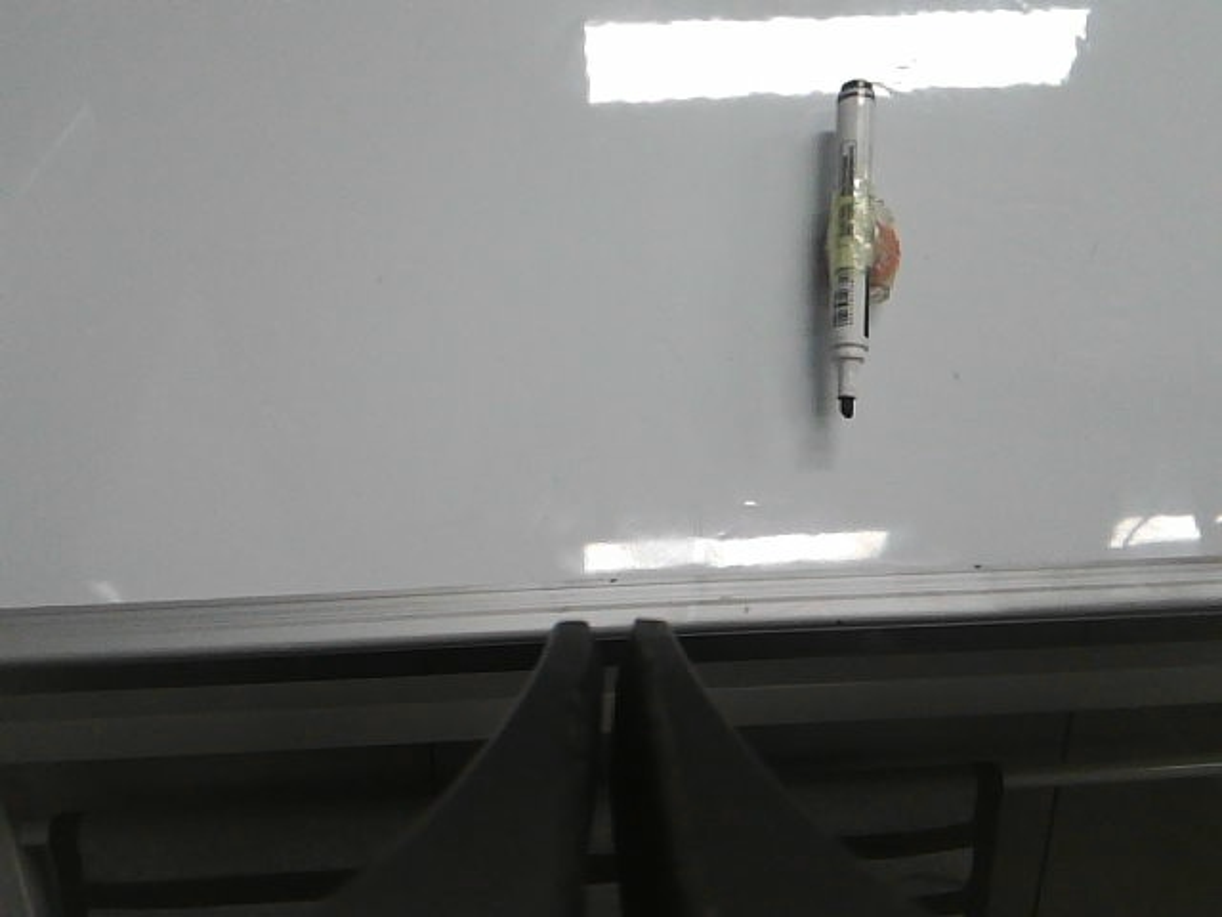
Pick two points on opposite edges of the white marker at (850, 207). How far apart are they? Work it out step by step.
Actual size ≈ 13.4 cm
Opposite edges: (850, 81), (850, 417)
Apparent size = 417 − 81 = 336 px
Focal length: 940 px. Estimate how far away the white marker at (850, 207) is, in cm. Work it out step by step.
Distance = focal length × actual size / apparent size = 940 × 13.4 / 336 = 37.5 cm
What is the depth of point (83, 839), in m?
0.38
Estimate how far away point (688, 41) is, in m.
0.40
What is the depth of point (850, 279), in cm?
35.2
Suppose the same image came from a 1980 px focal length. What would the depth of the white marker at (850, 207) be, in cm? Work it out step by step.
Distance = focal length × actual size / apparent size = 1980 × 13.4 / 336 = 79.0 cm
